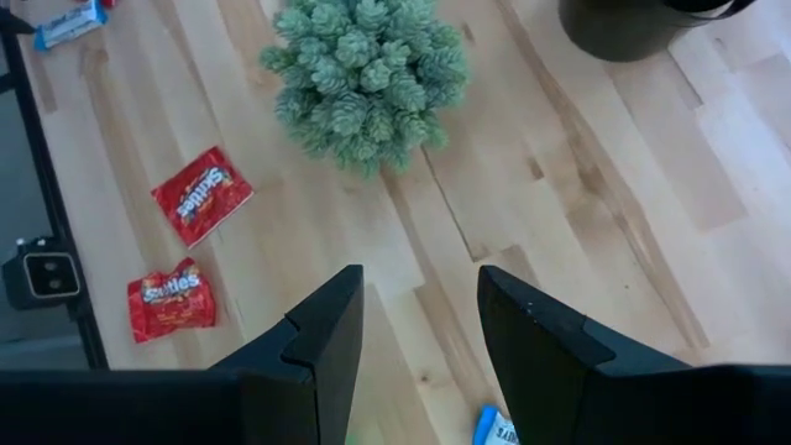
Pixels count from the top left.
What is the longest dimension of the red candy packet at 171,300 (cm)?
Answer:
7.6
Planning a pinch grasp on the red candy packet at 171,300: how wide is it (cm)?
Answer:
5.4
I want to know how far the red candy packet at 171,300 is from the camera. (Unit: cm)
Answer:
37.2
